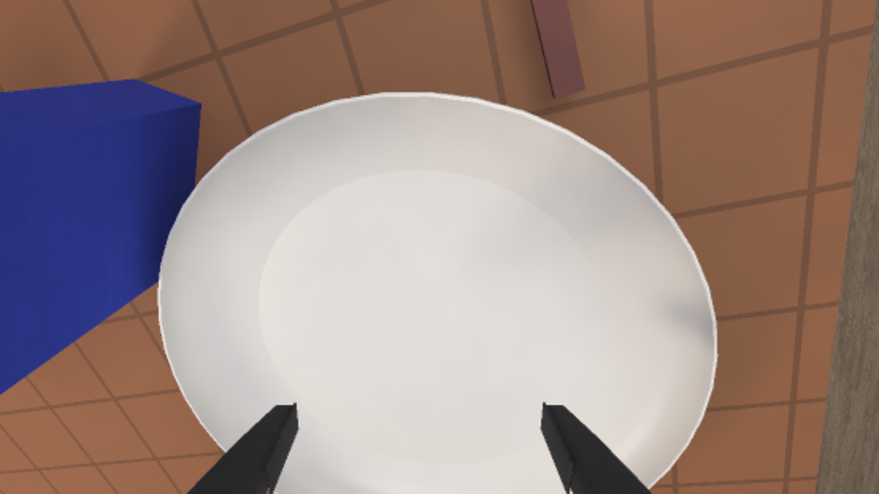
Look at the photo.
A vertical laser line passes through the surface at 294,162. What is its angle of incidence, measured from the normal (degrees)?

29

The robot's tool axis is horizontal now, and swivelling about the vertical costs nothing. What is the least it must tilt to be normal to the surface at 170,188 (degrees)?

0

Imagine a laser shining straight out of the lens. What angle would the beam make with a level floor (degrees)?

65

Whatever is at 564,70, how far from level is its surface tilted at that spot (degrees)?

0

